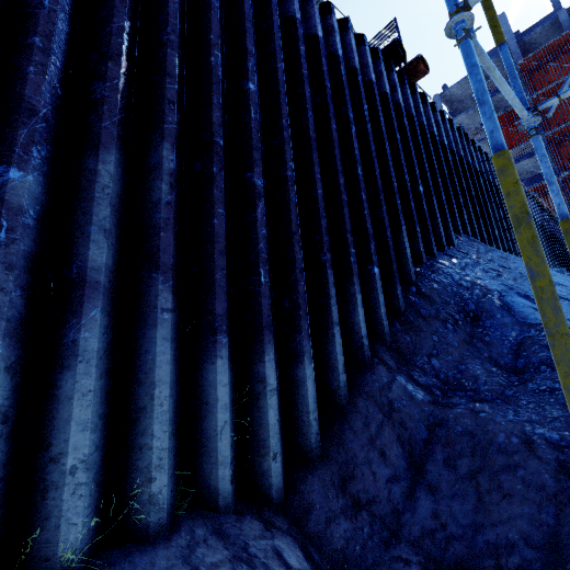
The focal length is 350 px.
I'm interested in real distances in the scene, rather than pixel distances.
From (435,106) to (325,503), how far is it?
936 cm

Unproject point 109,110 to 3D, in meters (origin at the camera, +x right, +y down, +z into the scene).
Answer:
(-1.44, -1.43, 2.83)

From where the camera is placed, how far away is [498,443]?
2.93 meters

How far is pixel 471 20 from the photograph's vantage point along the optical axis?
2.18 meters

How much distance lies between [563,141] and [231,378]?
38.7 meters

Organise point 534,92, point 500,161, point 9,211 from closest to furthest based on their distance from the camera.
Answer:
1. point 500,161
2. point 9,211
3. point 534,92

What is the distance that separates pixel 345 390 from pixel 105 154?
317 cm

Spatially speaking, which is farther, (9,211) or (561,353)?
(9,211)

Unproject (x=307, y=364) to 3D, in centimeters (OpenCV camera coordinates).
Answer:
(23, 79, 354)

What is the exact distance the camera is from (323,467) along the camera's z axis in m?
3.22

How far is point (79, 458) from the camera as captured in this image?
6.99 ft

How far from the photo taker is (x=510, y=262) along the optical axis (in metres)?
6.72

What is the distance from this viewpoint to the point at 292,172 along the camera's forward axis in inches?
165

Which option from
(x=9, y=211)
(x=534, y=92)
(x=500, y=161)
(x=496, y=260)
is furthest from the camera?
(x=534, y=92)

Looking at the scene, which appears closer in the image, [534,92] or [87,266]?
[87,266]

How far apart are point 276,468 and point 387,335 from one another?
2305 millimetres

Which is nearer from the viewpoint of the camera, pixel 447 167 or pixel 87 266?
pixel 87 266

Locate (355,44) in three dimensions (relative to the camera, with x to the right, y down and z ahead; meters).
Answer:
(1.42, -4.83, 6.85)

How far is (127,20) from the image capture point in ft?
10.5

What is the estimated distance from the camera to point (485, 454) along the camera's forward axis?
293 centimetres

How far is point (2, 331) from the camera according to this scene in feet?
6.70

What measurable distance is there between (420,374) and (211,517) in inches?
107

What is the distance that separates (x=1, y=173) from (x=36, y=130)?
41 cm
